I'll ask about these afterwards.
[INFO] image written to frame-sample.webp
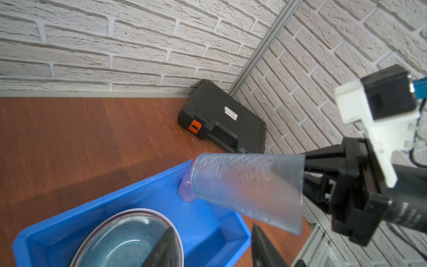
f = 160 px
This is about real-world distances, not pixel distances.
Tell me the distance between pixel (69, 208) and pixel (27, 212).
60 mm

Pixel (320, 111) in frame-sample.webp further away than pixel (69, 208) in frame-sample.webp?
Yes

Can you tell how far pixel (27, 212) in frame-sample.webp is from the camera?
298 mm

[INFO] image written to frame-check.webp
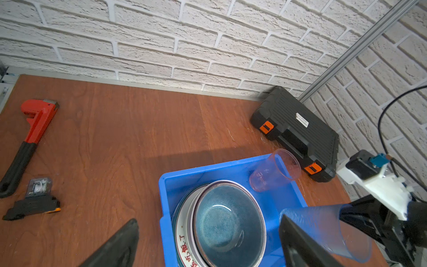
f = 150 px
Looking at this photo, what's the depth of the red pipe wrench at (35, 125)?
353 mm

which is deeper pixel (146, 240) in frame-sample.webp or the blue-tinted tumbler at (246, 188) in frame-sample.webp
Pixel (146, 240) in frame-sample.webp

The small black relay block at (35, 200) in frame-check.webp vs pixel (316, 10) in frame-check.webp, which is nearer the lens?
The small black relay block at (35, 200) in frame-check.webp

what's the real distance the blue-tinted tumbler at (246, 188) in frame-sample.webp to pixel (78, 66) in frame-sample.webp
558 mm

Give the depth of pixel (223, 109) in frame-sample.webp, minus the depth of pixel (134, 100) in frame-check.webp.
177 mm

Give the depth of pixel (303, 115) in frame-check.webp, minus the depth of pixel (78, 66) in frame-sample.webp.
211 mm

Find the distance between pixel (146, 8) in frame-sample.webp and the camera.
442 mm

